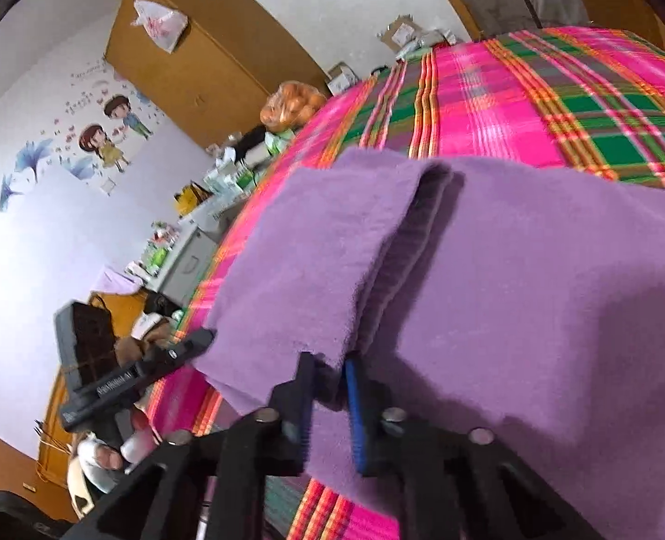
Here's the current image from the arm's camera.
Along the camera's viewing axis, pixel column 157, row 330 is 1079 mm out.
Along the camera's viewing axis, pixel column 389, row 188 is 165 mm out.
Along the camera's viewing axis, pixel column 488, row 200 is 135 mm out.
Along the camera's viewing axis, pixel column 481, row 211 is 134 mm out.
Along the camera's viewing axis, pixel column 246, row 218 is 393 mm out.
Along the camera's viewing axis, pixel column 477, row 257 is 123 mm out.
